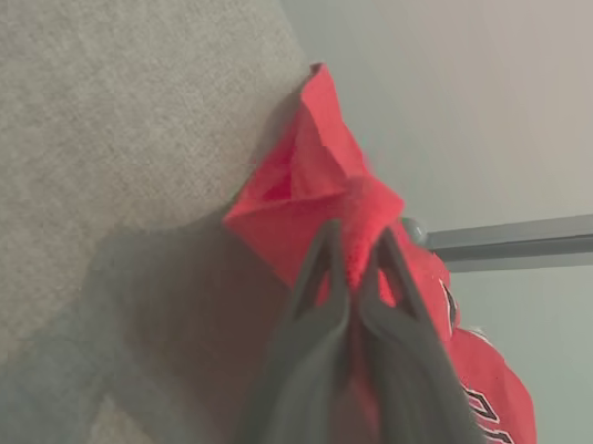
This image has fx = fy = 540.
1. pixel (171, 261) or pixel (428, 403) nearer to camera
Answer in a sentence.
In this photo, of pixel (171, 261) and pixel (428, 403), the one closer to the camera is pixel (428, 403).
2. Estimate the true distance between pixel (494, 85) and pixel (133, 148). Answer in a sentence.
From pixel (494, 85) to pixel (133, 148) it is 40.8cm.
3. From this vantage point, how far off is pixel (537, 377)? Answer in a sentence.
The camera sees pixel (537, 377) at a depth of 71.4cm.
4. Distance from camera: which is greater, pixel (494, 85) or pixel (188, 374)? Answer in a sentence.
Out of pixel (494, 85) and pixel (188, 374), the one further from the camera is pixel (494, 85).
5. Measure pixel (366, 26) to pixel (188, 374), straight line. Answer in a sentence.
Between pixel (366, 26) and pixel (188, 374), the distance is 41.3cm.
